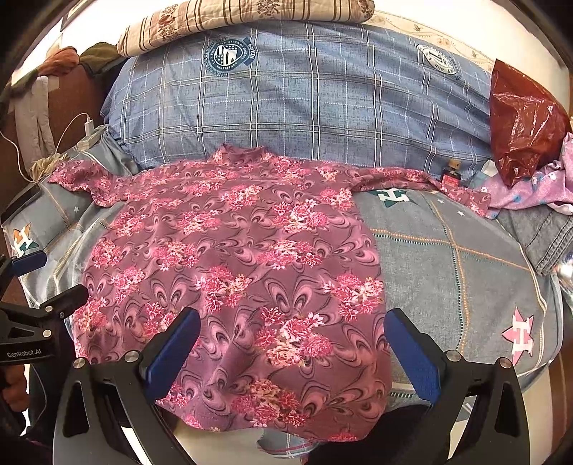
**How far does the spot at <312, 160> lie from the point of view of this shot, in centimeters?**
Maybe 51.8cm.

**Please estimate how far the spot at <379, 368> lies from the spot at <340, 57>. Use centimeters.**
approx 63.1cm

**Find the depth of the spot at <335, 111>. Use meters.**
Estimated at 0.464m.

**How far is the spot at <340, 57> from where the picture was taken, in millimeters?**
Somewhere near 395mm.

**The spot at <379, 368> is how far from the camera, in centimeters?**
About 18.1cm from the camera.

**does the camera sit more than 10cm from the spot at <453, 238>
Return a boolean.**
True

